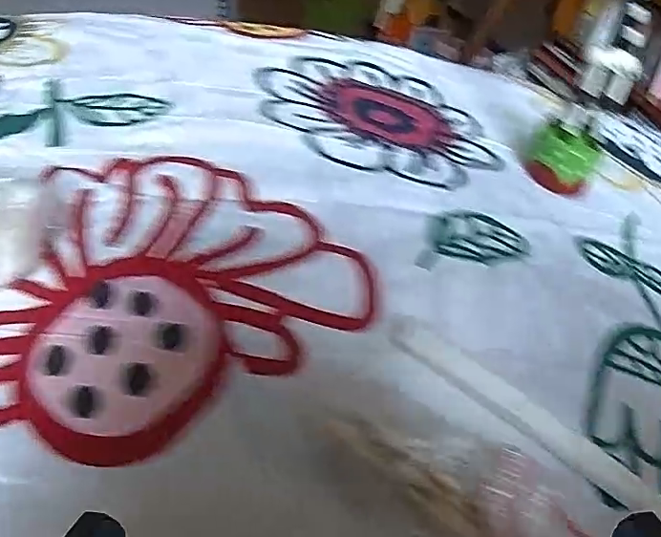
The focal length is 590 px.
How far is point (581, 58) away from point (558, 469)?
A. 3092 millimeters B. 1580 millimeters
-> B. 1580 millimeters
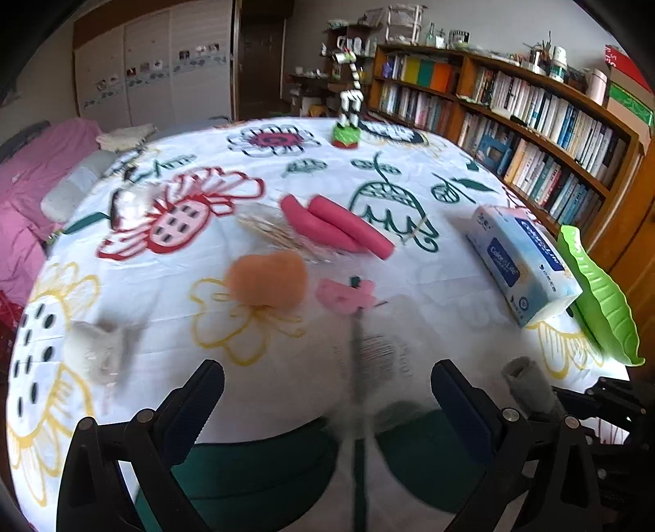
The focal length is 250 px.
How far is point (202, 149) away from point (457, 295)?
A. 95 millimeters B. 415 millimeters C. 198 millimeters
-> B. 415 millimeters
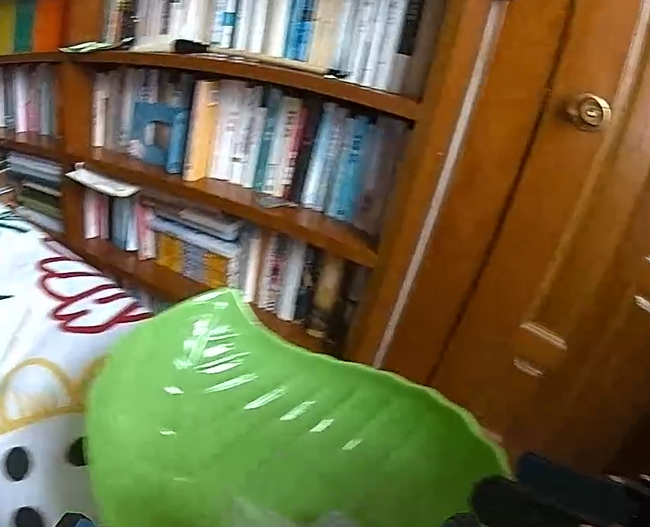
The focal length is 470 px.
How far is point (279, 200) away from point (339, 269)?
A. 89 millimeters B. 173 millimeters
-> B. 173 millimeters
